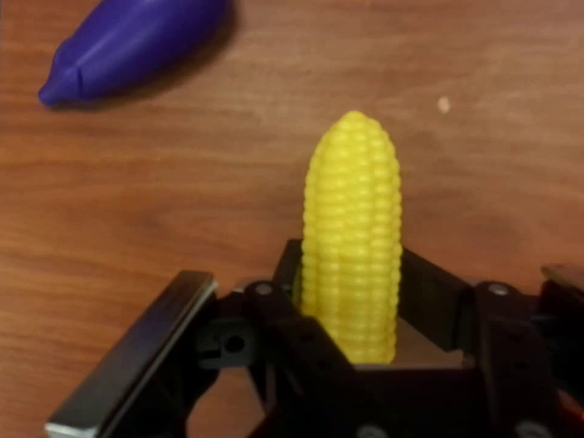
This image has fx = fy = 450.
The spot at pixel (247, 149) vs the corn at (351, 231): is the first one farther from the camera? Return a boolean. True
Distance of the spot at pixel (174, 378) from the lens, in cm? Maybe 9 cm.
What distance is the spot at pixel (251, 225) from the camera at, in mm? The camera is 191 mm from the spot at pixel (251, 225).
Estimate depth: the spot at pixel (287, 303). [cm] It's 12 cm away.
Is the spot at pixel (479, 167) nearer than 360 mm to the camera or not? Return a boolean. True
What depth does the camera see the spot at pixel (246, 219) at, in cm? Estimated at 19 cm.
